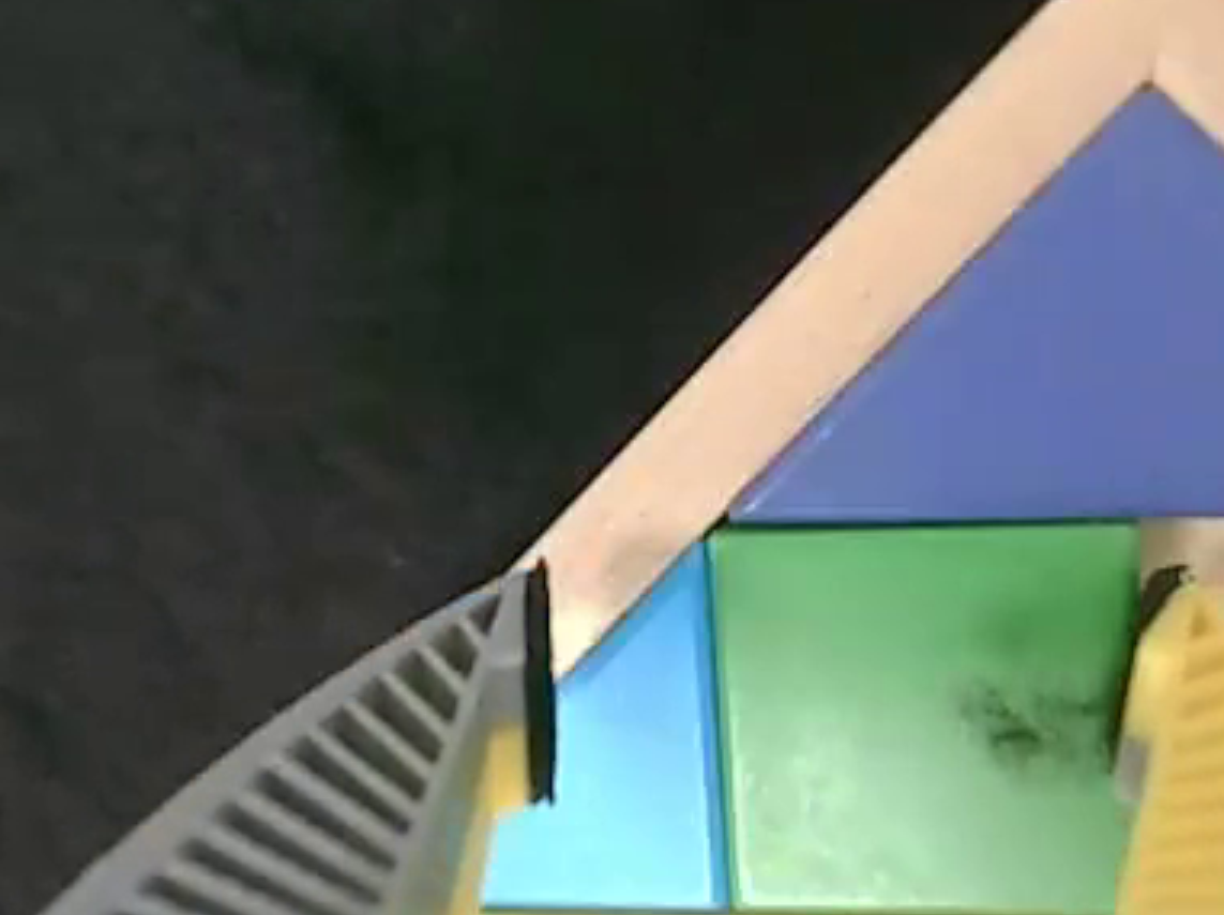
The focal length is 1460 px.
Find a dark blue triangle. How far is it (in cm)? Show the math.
Pixel: (1135, 367)
Opposite edges: (1148, 91), (1155, 515)
Apparent size = √((1155 - 1148)² + (515 - 91)²) = 424 px
Actual size ≈ 3.5 cm
Depth = focal length × actual size / apparent size = 1460 × 3.5 / 424 = 12.1 cm
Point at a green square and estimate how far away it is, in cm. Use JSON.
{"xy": [926, 720], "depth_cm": 12.8}
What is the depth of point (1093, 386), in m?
0.121
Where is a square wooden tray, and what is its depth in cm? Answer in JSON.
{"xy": [878, 280], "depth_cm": 12.1}
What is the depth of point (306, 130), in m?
0.129
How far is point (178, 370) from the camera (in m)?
0.136
